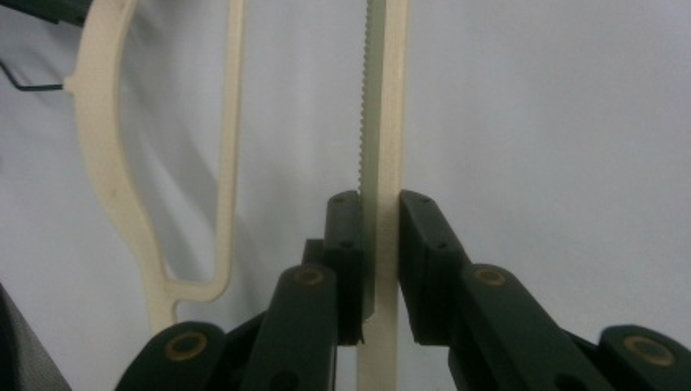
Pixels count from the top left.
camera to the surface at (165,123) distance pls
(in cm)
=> 15.8 cm, roughly.
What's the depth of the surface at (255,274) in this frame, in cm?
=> The camera is 15.6 cm from the surface at (255,274).
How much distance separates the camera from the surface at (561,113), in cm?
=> Estimated at 14.3 cm.
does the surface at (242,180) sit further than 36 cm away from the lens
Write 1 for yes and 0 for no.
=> 0
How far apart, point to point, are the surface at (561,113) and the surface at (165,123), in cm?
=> The distance is about 16.9 cm.
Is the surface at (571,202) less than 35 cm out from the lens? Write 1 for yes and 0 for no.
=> 1
